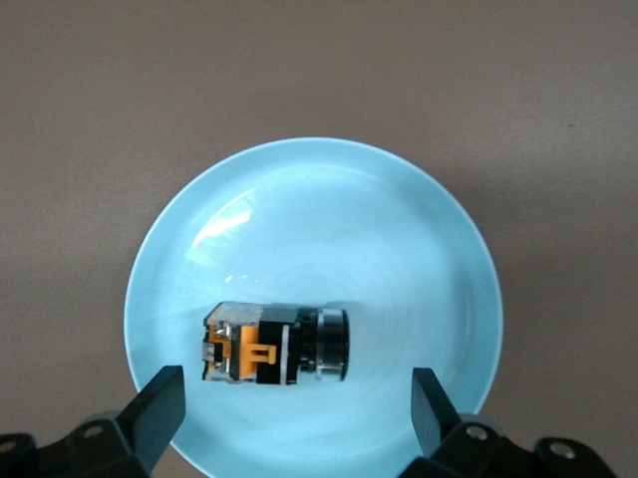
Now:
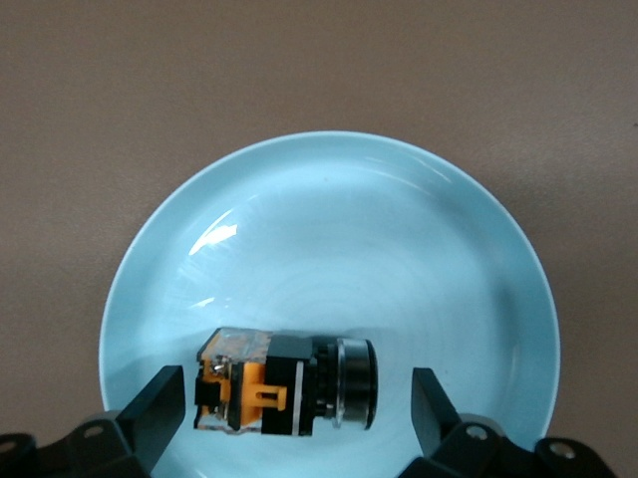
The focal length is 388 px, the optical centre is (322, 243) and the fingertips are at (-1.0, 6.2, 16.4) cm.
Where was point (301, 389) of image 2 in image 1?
[287, 346]
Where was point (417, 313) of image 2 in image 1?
[387, 288]
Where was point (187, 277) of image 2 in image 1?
[194, 260]
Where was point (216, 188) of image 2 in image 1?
[217, 186]
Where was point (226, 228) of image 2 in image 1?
[226, 219]
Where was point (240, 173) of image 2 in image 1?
[236, 173]
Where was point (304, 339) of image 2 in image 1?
[292, 309]
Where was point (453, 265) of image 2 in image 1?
[416, 249]
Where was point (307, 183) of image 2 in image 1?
[293, 180]
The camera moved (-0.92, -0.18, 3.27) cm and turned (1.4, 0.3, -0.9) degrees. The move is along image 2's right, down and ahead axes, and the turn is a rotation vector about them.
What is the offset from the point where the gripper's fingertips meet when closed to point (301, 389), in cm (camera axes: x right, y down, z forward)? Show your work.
Same point in image 1: (287, 346)
Lens distortion: small
Without the rotation = (287, 346) rotated by (-1.4, -0.3, 0.9) degrees = (283, 356)
Disparity in y = 356 − 389 = -33 px
Pixels from centre = 356 − 243 = 113 px
Depth = (focal length × move down − pixels from centre × move ahead) ÷ disparity = (388 × (-0.18) − 113 × 3.27) ÷ (-33) = (-69.84 − 369.51) ÷ (-33) = -439.35 ÷ (-33) = 13.3 cm
Right of the camera = (x − centre x) × depth ÷ focal length = (301 − 322) × 13.3 ÷ 388 = -0.7 cm
Down from the camera = (y − centre y) × depth ÷ focal length = (389 − 243) × 13.3 ÷ 388 = 5.0 cm
From the fingertips = (right, down, depth) − fingertips = (-0.7, 5.0, 13.3) − (-1.0, 6.2, 16.4) = (0.3, -1.2, -3.1) cm
Between the fingers? maybe
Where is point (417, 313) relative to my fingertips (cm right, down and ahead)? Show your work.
Same point in image 1: (387, 288)
Lens distortion: small
Without the rotation = (387, 288) rotated by (-1.4, -0.3, 0.9) degrees = (384, 299)
Disparity in x = 384 − 417 = -33 px
Pixels from centre = 384 − 322 = 62 px
Depth = (focal length × move right − pixels from centre × move ahead) ÷ disparity = (388 × (-0.92) − 62 × 3.27) ÷ (-33) = (-356.96 − 202.74) ÷ (-33) = -559.7 ÷ (-33) = 17.0 cm
Right of the camera = (x − centre x) × depth ÷ focal length = (417 − 322) × 17.0 ÷ 388 = 4.2 cm
Down from the camera = (y − centre y) × depth ÷ focal length = (313 − 243) × 17.0 ÷ 388 = 3.1 cm
From the fingertips = (right, down, depth) − fingertips = (4.2, 3.1, 17.0) − (-1.0, 6.2, 16.4) = (5.2, -3.1, 0.6) cm
Between the fingers? no
